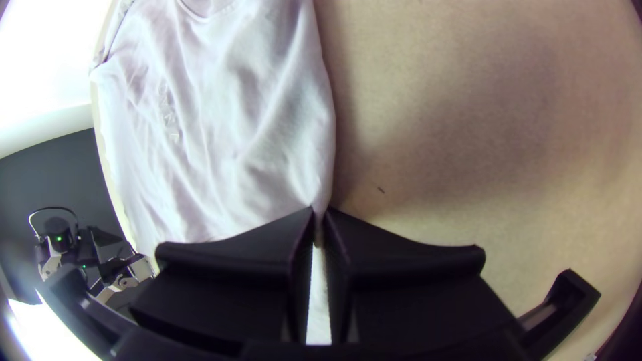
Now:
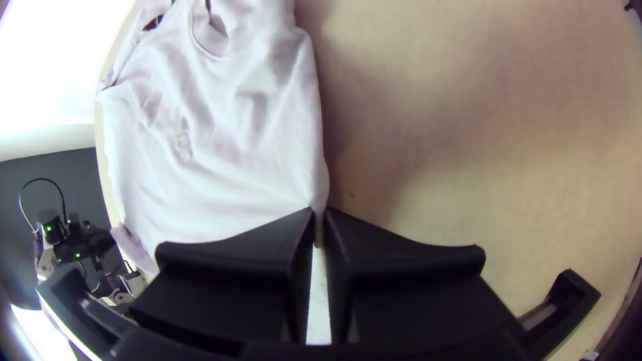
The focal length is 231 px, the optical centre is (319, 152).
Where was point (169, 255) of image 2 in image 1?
on the gripper
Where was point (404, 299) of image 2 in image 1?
on the gripper
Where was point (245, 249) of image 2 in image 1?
on the gripper
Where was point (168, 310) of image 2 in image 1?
on the gripper
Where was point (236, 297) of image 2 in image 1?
on the gripper
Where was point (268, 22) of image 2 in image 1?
out of view
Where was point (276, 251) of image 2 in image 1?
on the gripper
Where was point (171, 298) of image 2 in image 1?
on the gripper
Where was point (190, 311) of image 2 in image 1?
on the gripper
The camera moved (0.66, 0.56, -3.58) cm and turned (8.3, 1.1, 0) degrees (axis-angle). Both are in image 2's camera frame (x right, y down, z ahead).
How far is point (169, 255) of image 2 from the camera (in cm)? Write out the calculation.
Same point in image 1: it moves with the camera, so can't triangulate
Estimated depth ≈ 3.6 cm
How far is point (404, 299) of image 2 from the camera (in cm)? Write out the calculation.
Same point in image 1: it moves with the camera, so can't triangulate
Estimated depth ≈ 3.5 cm
